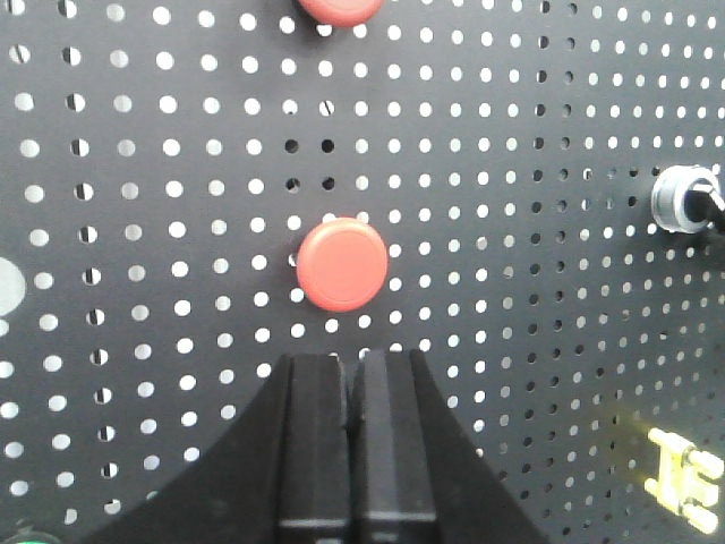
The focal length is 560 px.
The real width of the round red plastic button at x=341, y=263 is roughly four centimetres.
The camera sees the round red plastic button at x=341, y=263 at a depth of twenty-three centimetres.
